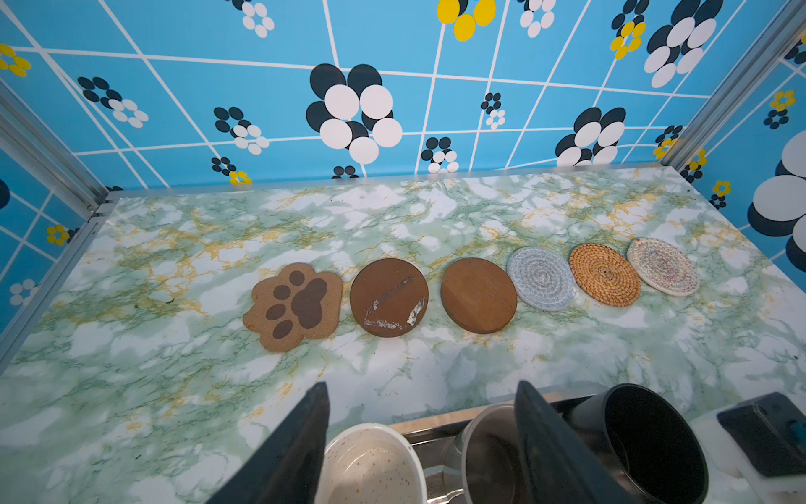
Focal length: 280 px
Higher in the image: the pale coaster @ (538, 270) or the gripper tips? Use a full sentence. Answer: The pale coaster @ (538, 270) is higher in the image.
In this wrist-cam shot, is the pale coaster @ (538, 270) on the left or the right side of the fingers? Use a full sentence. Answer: Relative to the gripper, the pale coaster @ (538, 270) is on the right.
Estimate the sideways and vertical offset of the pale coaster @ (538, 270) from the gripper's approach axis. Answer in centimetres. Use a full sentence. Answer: To line the gripper up with the pale coaster @ (538, 270) in its own frame, it should move 18.8cm right and 15.7cm down.
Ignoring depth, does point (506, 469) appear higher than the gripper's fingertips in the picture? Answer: No.
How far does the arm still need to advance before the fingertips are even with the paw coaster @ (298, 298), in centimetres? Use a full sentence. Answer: The forward offset of the paw coaster @ (298, 298) from the gripper's fingertips along the approach axis is 24.8cm.
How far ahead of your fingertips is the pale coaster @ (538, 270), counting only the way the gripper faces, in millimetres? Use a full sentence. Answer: The forward distance from the fingertips along the gripper's pointing direction to the pale coaster @ (538, 270) is 306mm.
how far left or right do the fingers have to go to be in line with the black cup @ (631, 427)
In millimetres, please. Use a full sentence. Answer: I need to move sideways to line up with the black cup @ (631, 427), and the move is 220mm right.
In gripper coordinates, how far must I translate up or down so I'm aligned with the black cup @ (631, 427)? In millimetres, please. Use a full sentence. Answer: In gripper coordinates, the vertical correction needed to align with the black cup @ (631, 427) is 213mm down.
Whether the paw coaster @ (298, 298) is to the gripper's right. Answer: No.
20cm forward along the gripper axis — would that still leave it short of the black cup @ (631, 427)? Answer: No.
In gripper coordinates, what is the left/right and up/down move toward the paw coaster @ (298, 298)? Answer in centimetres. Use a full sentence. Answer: The alignment correction needed for the paw coaster @ (298, 298) in the tool frame is 16.3cm left and 15.8cm down.
